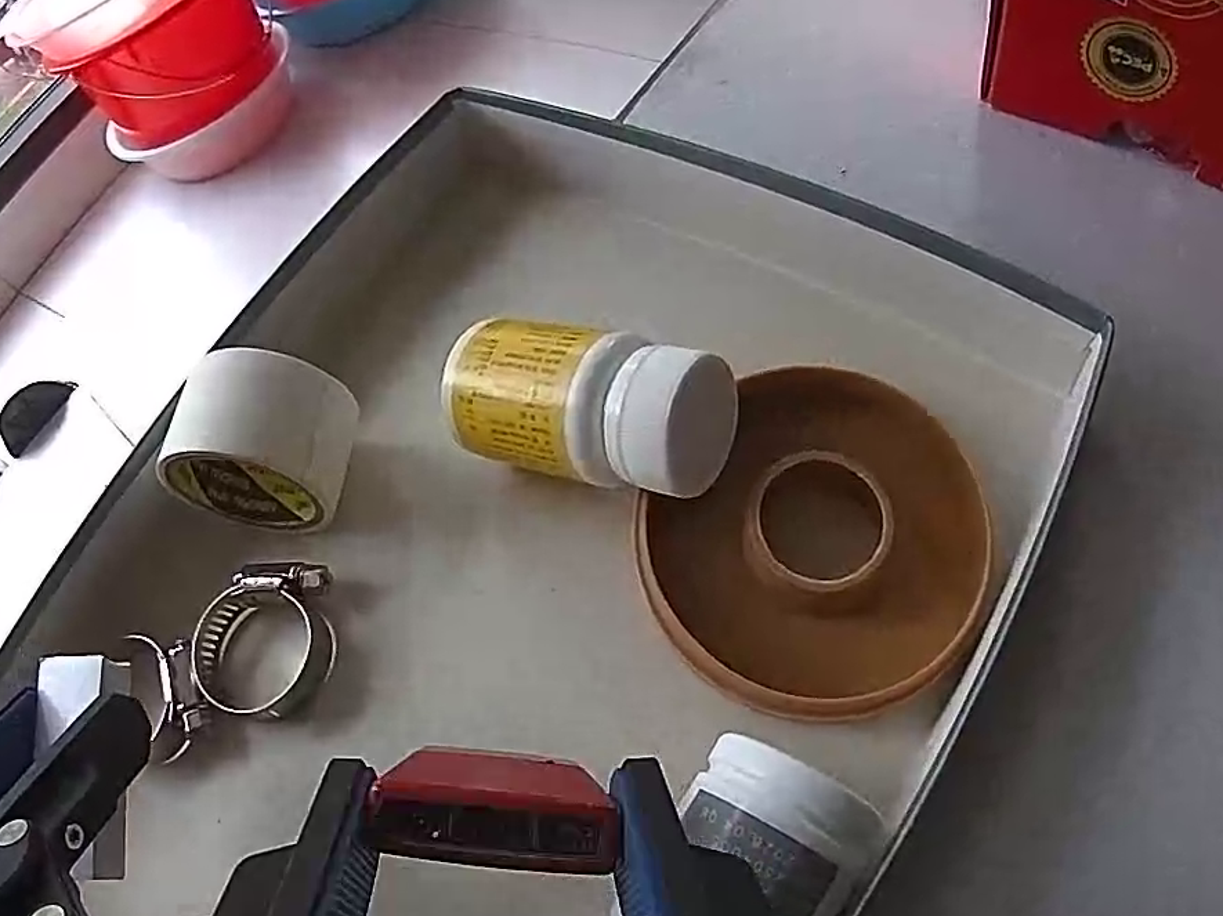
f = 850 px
(1) If the image centre were the origin and the x-axis pointed right, would the tape roll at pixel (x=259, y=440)'s x value be positive or negative?
Solution: negative
(2) If the image is given a quarter turn clockwise, would the white jar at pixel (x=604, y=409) end up below or above the tape roll?
Solution: below
